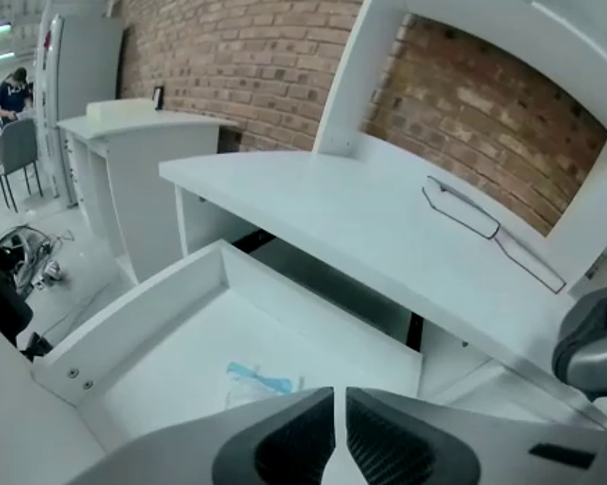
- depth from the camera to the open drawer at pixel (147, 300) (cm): 24
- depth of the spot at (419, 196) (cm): 46
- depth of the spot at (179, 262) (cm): 28
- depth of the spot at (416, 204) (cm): 37
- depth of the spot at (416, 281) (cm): 14
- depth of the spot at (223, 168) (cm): 25
